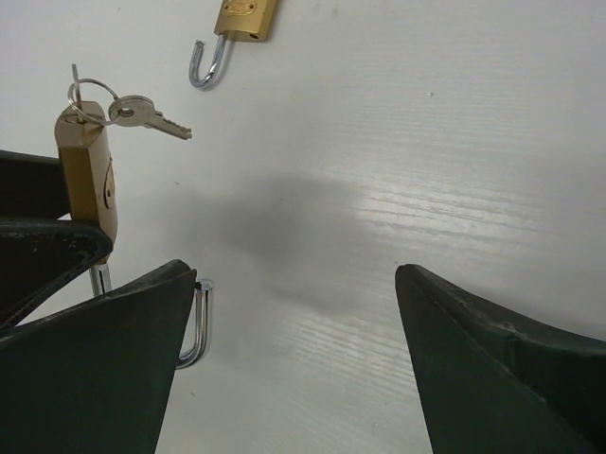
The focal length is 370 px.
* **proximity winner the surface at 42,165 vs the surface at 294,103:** The surface at 42,165
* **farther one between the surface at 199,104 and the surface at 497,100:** The surface at 199,104
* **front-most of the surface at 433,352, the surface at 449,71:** The surface at 433,352
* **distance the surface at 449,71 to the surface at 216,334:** 23.2 centimetres
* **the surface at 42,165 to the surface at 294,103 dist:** 15.6 centimetres
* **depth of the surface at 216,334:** 27.5 centimetres
